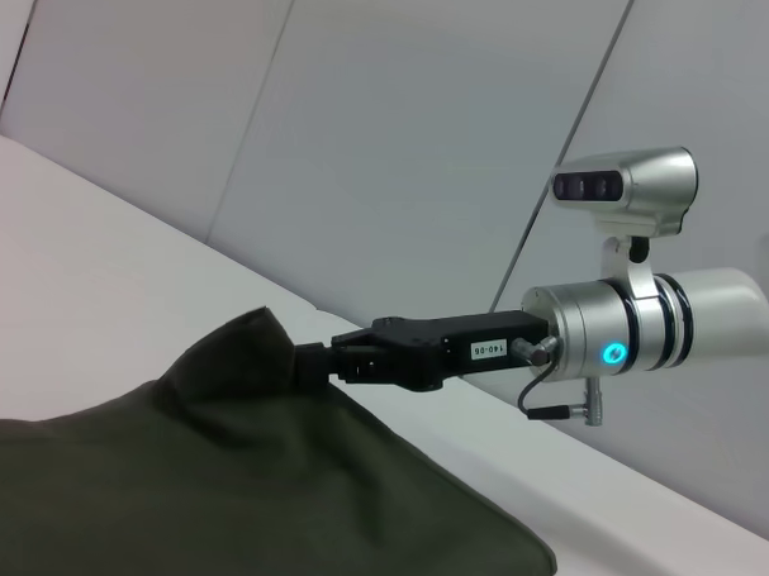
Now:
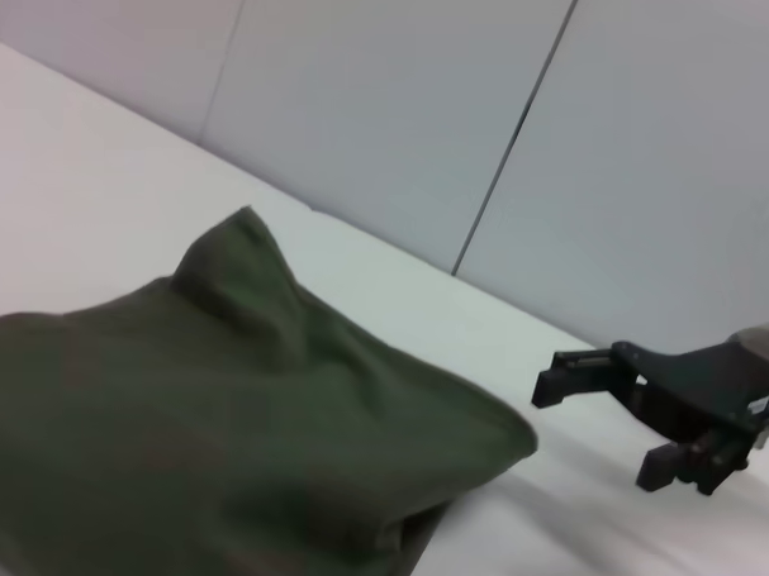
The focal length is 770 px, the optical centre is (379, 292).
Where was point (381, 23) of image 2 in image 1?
[390, 125]
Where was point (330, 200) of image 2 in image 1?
[336, 298]
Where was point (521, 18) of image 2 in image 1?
[528, 121]
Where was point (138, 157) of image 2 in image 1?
[143, 254]
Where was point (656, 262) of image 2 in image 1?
[675, 365]
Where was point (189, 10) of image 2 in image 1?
[201, 113]
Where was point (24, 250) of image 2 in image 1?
[13, 348]
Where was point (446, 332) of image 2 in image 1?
[456, 437]
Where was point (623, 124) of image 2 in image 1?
hidden
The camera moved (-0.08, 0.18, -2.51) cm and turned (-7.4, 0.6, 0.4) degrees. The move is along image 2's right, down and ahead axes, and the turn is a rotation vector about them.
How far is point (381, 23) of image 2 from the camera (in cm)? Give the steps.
Match in image 1: (390, 125)
Lens distortion: small
Without the rotation = (390, 125) rotated by (7.4, -0.6, -0.4) degrees = (381, 17)
Parallax in y = 17 - 23 = -6 px, too small to triangulate
Depth ≈ 88.7 cm
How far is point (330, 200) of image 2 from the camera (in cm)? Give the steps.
Match in image 1: (336, 298)
Lens distortion: small
Without the rotation = (336, 298) rotated by (7.4, -0.6, -0.4) degrees = (327, 198)
Parallax in x = 327 - 330 = -3 px, too small to triangulate
Depth ≈ 93.9 cm
